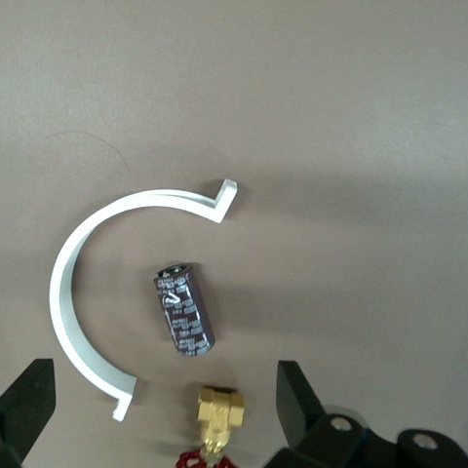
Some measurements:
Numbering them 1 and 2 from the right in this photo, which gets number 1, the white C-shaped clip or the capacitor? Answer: the capacitor
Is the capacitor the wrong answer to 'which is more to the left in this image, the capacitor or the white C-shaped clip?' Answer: yes
